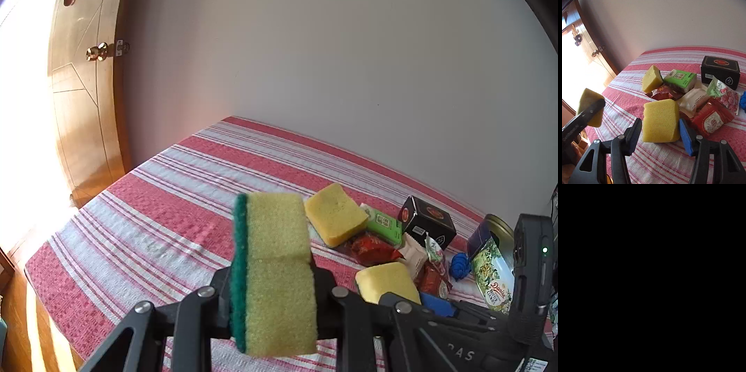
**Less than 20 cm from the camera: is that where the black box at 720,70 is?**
yes

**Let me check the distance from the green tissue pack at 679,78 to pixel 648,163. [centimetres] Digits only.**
16.6

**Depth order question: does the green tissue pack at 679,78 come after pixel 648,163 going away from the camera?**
yes

